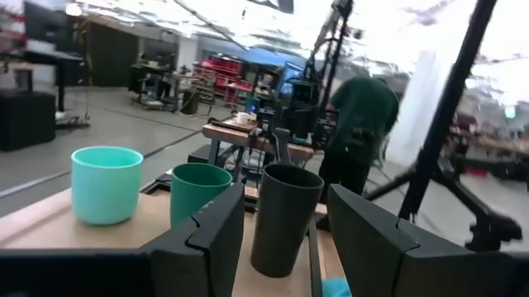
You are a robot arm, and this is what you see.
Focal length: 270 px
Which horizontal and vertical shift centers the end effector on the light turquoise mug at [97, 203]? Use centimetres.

Left by 22.3 cm; down by 12.1 cm.

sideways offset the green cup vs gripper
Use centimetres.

Left by 10.4 cm.

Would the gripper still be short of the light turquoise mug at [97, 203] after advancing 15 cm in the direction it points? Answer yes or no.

Yes.

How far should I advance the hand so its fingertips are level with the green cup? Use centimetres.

About 24.4 cm.

